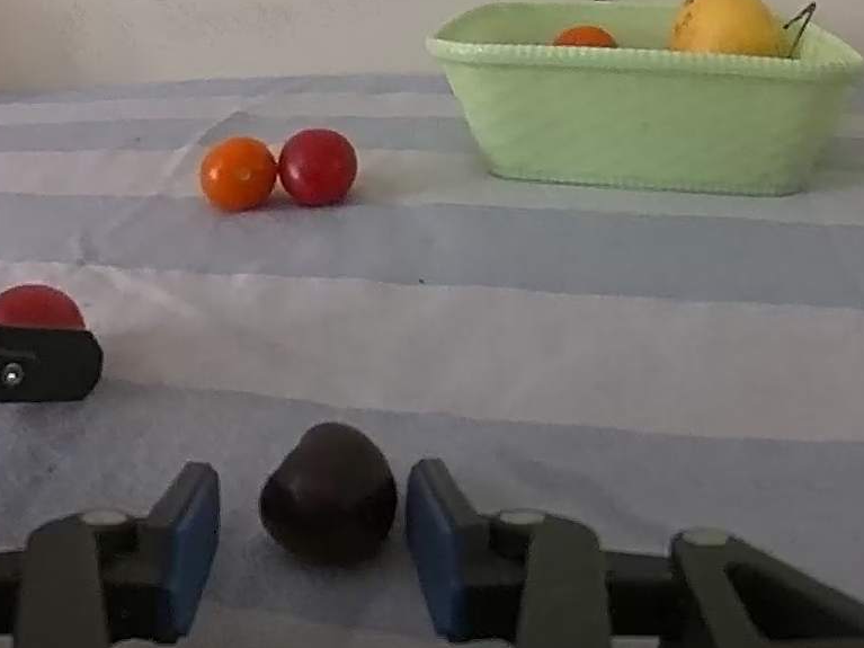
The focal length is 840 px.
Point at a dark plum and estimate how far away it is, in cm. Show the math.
Pixel: (330, 491)
Endpoints: (290, 555), (379, 449)
Apparent size = sqrt((379 - 290)^2 + (555 - 449)^2) = 138 px
Actual size: about 2.5 cm
Distance from the camera = focal length * actual size / apparent size = 840 * 2.5 / 138 = 15.2 cm
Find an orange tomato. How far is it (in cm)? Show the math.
Pixel: (237, 174)
Endpoints: (199, 174), (276, 174)
Apparent size = 276 - 199 = 77 px
Actual size: about 2.8 cm
Distance from the camera = focal length * actual size / apparent size = 840 * 2.8 / 77 = 30.5 cm
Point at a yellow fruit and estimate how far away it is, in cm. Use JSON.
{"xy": [724, 18], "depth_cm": 33.3}
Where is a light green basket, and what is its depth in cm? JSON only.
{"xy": [651, 114], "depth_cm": 27.5}
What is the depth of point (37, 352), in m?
0.18
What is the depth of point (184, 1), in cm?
55.7
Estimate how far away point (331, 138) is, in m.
0.30
